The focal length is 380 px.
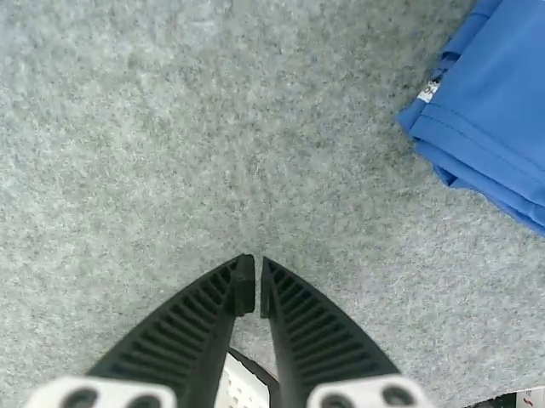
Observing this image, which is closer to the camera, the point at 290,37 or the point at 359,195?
the point at 290,37

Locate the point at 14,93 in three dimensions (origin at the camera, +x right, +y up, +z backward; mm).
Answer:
(-143, 60, -206)

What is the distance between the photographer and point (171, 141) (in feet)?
0.71

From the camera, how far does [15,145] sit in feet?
0.71

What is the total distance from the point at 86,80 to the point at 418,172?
0.19 m

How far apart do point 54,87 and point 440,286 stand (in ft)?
0.84

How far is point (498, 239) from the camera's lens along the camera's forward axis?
240 mm

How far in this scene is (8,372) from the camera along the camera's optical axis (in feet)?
0.91

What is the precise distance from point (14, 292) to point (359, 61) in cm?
26.0

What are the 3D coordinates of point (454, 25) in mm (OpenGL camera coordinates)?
(87, 90, -194)

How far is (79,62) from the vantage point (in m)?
0.20

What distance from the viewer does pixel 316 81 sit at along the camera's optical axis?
0.20 metres

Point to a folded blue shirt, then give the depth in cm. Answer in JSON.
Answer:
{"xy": [498, 118], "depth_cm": 18.4}

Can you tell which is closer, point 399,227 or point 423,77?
point 423,77

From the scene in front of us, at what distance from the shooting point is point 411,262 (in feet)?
0.80

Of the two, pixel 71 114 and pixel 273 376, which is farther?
pixel 273 376

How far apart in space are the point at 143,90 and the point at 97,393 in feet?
0.56

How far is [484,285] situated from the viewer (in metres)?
0.25
